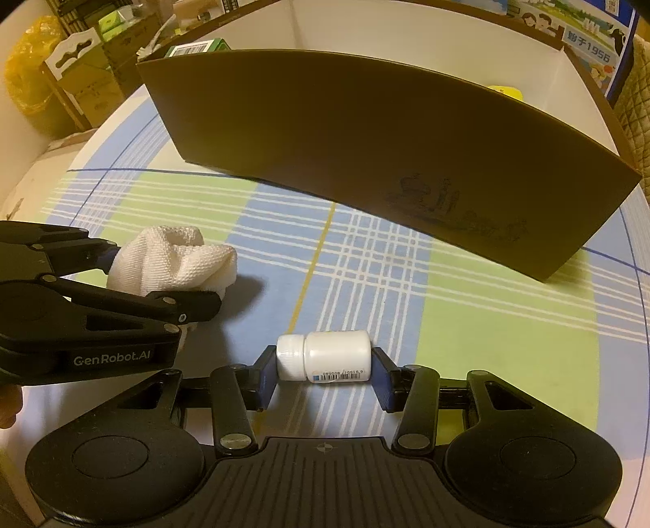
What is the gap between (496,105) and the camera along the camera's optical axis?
3.95 inches

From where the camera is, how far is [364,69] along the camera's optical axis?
0.382ft

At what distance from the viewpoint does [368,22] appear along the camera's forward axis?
26.2 centimetres

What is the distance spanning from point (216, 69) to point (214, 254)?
11.8 cm

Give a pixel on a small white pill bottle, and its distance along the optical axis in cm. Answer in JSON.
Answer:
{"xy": [325, 360], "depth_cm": 12.9}

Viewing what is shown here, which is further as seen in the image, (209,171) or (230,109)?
(209,171)

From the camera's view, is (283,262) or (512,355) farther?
(283,262)

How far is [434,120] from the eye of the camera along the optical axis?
0.407ft

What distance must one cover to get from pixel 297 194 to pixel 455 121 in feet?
0.46

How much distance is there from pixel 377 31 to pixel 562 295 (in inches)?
13.50

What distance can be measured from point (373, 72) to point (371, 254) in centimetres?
11.7

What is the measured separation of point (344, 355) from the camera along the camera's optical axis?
0.423ft

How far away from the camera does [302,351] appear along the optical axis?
5.17 inches

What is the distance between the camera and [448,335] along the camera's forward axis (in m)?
0.17

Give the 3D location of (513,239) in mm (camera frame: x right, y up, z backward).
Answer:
(118, 26, -163)

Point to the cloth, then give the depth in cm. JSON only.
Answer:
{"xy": [171, 260], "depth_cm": 14.5}

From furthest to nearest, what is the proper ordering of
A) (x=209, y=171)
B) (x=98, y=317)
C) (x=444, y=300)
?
(x=209, y=171) → (x=444, y=300) → (x=98, y=317)

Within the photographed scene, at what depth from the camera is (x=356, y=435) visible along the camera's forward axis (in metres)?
0.15

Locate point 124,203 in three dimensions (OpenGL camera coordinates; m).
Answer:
(-0.201, 0.079, -0.251)
